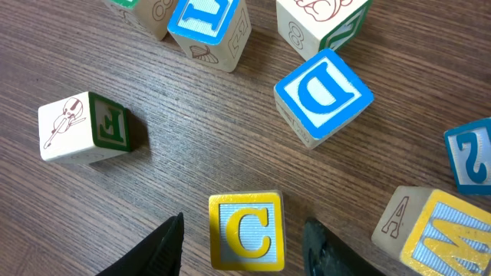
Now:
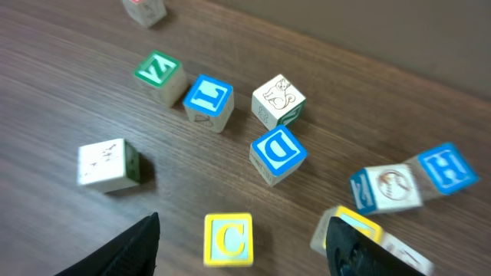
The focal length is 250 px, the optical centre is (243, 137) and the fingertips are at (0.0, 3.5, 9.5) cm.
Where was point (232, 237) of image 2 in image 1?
[252, 229]
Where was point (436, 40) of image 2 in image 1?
out of view
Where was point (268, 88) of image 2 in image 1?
out of view
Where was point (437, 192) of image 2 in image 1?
out of view
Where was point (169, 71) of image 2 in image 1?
out of view
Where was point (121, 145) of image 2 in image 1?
[87, 101]
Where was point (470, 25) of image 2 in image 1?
out of view
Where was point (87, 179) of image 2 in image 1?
[51, 153]
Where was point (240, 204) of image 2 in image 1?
[264, 175]
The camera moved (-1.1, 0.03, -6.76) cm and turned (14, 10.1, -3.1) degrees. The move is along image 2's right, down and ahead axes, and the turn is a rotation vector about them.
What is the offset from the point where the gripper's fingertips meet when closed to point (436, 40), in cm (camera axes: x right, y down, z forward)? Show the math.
Match in image 1: out of view, so can't triangulate
Estimated depth ≈ 20.8 cm
Right of the camera ≈ 16.3 cm
Down from the camera ≈ -8.2 cm
From the fingertips = (right, down, depth) - fingertips = (16.3, -8.2, 20.8) - (0.0, 3.5, 9.5) = (16.3, -11.7, 11.3) cm
Would the fingertips close on that exact spot? no
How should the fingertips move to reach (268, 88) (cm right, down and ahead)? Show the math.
Match in image 1: out of view, so can't triangulate
Estimated depth ≈ 19.4 cm
Right of the camera = (x - centre x) · depth / focal length = (268 - 243) · 19.4 / 250 = 1.9 cm
Down from the camera = (y - centre y) · depth / focal length = (88 - 137) · 19.4 / 250 = -3.8 cm
From the fingertips = (right, down, depth) - fingertips = (1.9, -3.8, 19.4) - (0.0, 3.5, 9.5) = (1.9, -7.3, 9.9) cm
Would the fingertips close on that exact spot? no
